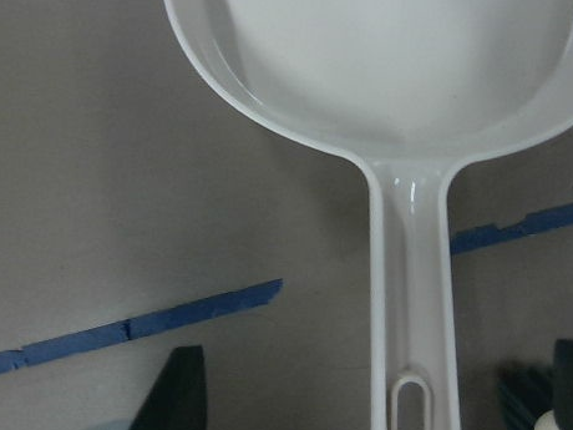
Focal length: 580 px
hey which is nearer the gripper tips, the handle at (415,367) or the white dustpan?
closer: the handle

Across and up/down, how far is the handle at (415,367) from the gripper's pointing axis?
1.8 cm right, then 2.6 cm down

